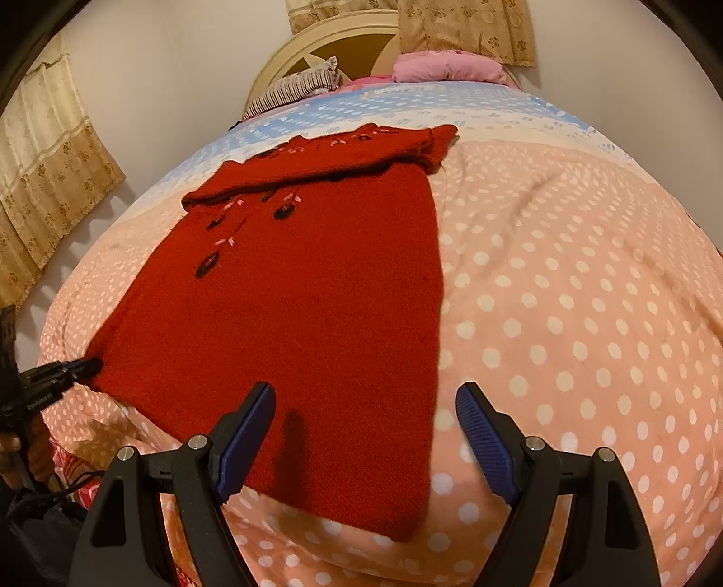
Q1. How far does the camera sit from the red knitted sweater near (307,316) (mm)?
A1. 155 mm

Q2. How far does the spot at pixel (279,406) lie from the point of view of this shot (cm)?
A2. 12.6 cm

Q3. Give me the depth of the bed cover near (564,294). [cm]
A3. 13.0 cm

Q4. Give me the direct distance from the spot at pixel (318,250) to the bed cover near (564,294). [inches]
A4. 6.4 in

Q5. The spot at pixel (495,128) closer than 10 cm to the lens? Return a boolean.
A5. False

